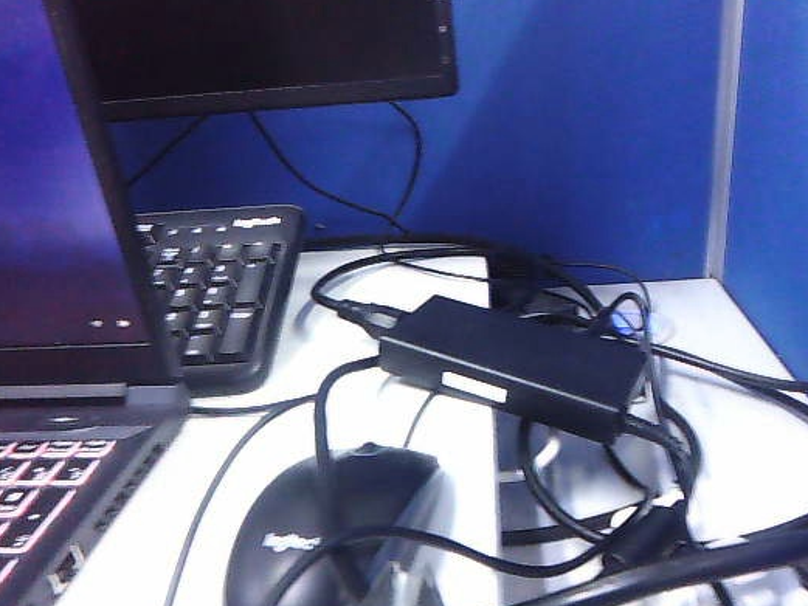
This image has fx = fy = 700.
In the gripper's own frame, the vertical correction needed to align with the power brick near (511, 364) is 128 mm down.
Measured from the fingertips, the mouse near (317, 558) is 126 mm away.
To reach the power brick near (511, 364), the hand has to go right.
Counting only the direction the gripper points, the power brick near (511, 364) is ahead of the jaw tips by 219 mm.
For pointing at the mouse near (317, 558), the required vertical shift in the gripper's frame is down.
